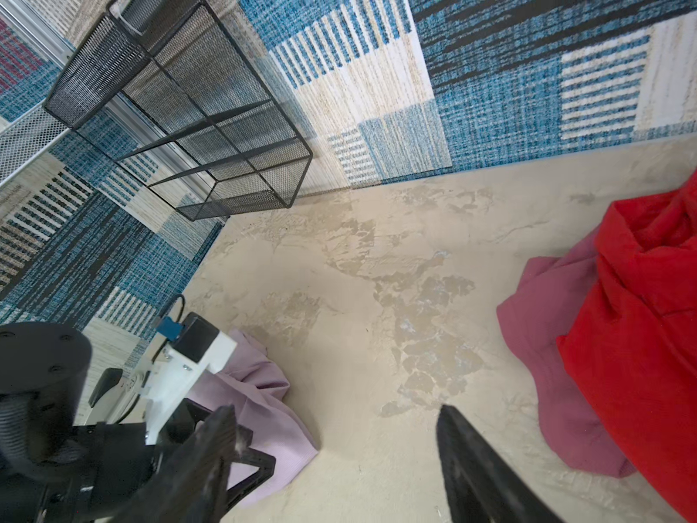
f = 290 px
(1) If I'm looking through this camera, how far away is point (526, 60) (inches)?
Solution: 13.7 in.
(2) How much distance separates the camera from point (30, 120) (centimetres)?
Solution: 48.9 cm.
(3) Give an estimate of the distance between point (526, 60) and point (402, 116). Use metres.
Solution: 0.162 m.
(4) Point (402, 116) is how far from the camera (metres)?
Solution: 0.451 m.
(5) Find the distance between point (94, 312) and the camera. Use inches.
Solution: 23.9 in.
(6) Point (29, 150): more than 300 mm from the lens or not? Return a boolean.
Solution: True
